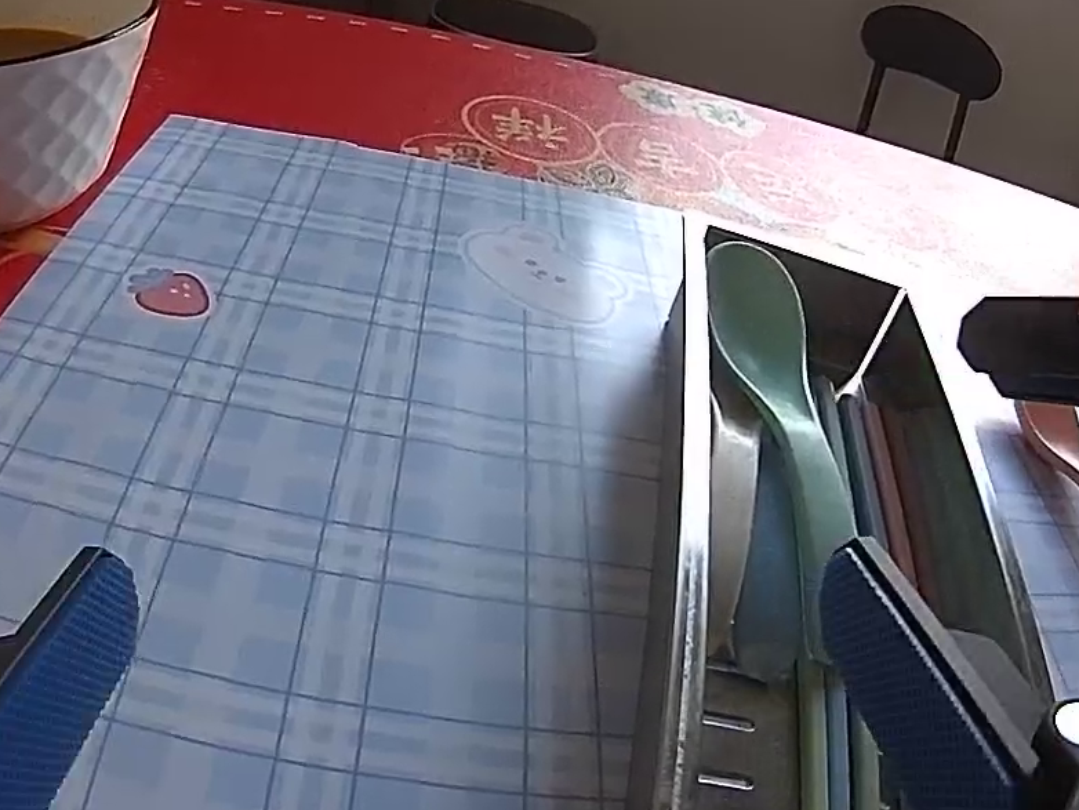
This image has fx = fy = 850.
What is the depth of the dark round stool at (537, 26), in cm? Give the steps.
True span: about 22.7 cm
Edges: (435, 5), (597, 39)
Span in the image = sqrt((597 - 435)^2 + (39 - 5)^2) = 166 px
Distance = focal length * true span / span in the image = 850 * 22.7 / 166 = 116.2 cm
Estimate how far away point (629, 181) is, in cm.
40.9
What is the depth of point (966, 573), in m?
0.190
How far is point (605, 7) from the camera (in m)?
1.212
